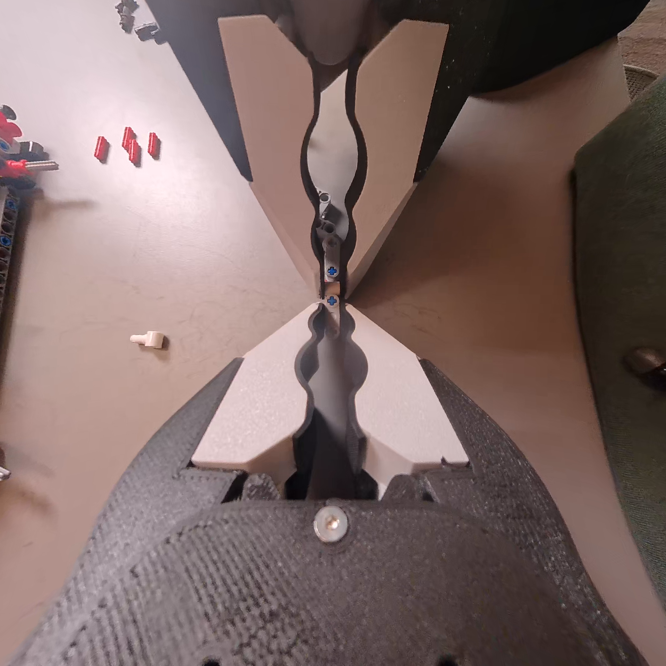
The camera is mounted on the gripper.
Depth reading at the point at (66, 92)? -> ~0.19 m.
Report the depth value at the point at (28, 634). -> ~0.13 m.
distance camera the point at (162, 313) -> ~0.16 m.
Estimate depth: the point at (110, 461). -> ~0.14 m.
